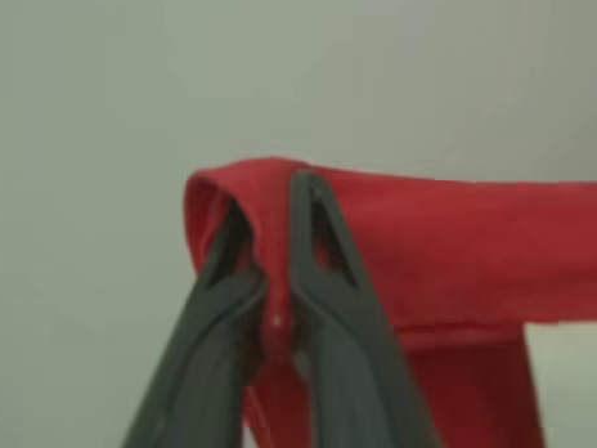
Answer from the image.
Pixel (75, 268) — depth?
A. 59 cm
B. 38 cm
C. 25 cm
D. 17 cm
B
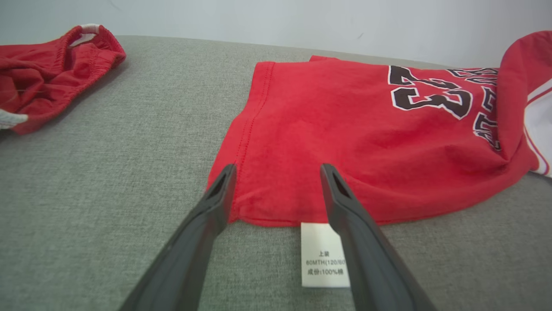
The label @ (324, 255) — depth?
A. 3 cm
B. 11 cm
C. 7 cm
D. 5 cm
B
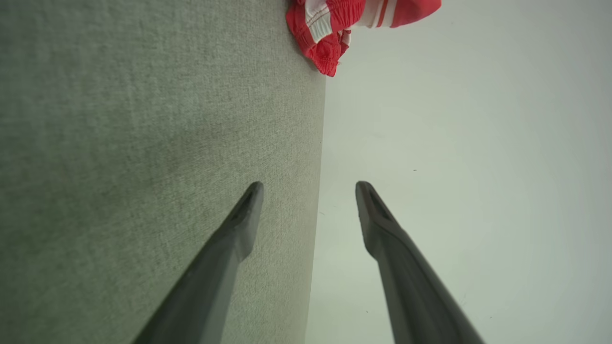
Pixel (438, 232) — depth?
A. 141 cm
B. 65 cm
C. 30 cm
B
